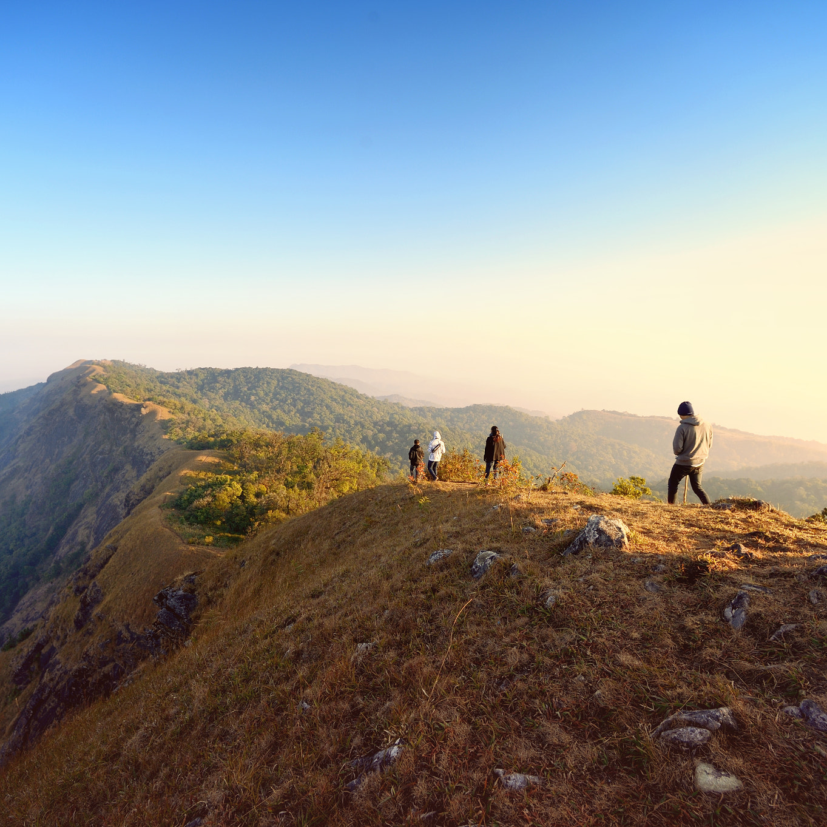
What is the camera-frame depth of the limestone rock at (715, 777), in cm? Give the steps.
Edge pixels: (694, 773), (742, 786)
True size parallel to the image plane ≈ 40.1 cm
Apparent size = sqrt((742 - 694)^2 + (786 - 773)^2) = 50 px
Focal length ≈ 410 px
Depth = focal length * true size / apparent size = 410 * 40.1 / 50 = 328.8 cm
